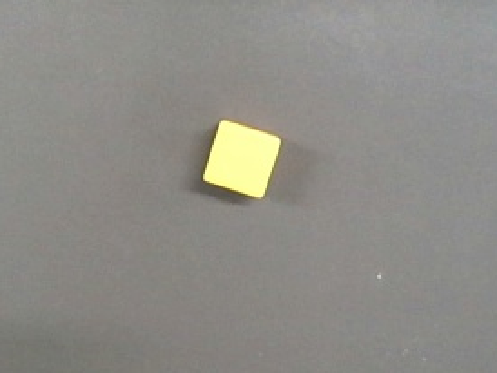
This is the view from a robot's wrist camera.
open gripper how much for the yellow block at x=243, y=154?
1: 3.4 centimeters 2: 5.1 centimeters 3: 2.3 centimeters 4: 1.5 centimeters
2
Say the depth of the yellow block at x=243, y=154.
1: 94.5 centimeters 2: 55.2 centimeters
2
